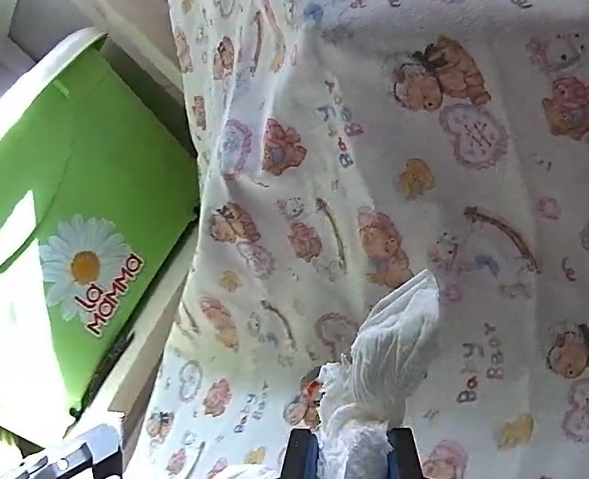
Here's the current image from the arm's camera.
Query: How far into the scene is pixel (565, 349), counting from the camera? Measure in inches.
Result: 7 in.
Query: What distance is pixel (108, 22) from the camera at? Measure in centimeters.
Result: 52 cm, roughly.
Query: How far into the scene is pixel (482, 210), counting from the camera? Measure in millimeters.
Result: 194 mm.
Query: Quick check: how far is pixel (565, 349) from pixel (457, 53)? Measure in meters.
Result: ~0.13 m
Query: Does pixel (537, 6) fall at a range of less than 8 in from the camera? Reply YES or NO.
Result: YES
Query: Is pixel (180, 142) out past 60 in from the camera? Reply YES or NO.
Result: NO
